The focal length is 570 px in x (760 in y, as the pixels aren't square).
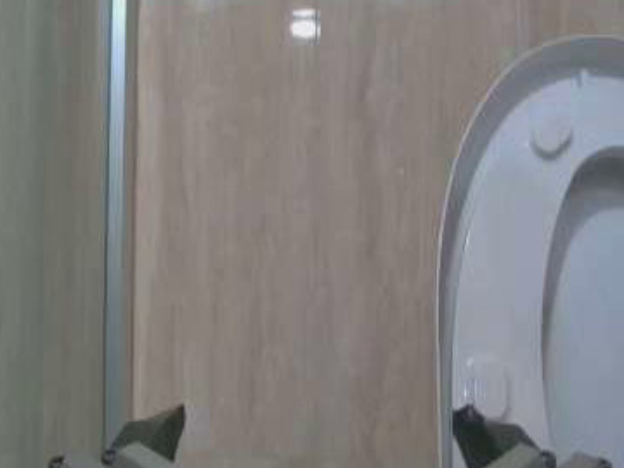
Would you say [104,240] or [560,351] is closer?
[560,351]

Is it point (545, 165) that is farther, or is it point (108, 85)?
point (108, 85)

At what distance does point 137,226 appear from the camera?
87.3 cm

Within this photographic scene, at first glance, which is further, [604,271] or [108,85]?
[108,85]

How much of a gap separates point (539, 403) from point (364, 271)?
0.396 metres

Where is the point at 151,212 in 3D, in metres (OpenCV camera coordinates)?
(-0.252, -0.024, 0.873)

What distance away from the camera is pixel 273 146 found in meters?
0.876

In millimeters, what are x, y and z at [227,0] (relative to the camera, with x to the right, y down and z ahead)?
(-136, -275, 895)

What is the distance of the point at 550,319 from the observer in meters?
0.569

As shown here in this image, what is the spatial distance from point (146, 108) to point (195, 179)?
0.116 m

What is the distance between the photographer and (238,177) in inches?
34.39

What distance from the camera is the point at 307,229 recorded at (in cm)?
86.5

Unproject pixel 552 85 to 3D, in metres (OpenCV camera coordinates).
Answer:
(0.259, -0.120, 0.624)

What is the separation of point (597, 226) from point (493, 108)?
14.0cm

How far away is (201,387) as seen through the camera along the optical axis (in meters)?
0.851

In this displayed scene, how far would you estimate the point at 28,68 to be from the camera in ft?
2.007

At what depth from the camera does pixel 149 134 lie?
0.882 meters

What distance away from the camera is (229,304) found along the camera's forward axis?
2.820ft

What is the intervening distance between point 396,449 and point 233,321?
283 millimetres

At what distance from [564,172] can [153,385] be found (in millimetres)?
611

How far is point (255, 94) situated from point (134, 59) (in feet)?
0.655
